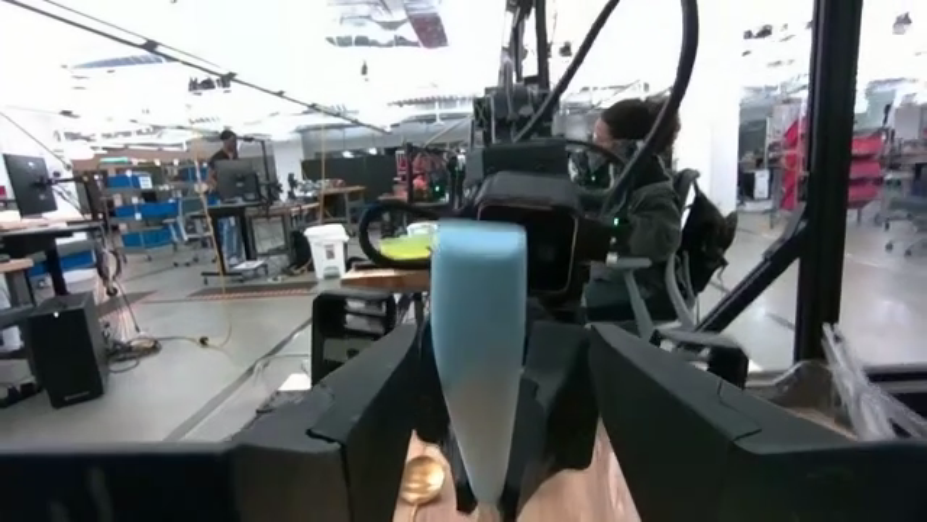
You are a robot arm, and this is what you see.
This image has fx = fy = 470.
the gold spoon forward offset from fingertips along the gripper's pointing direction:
11.6 inches
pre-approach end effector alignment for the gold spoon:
left by 2.3 inches; down by 12.9 inches
